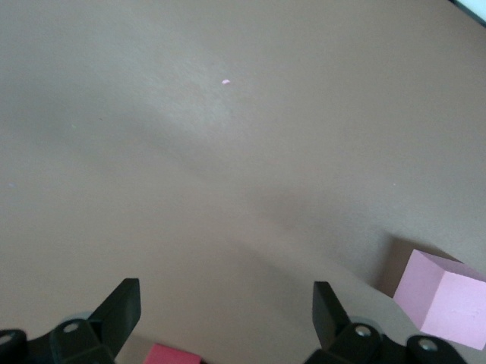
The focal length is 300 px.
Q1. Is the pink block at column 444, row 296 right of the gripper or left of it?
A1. right

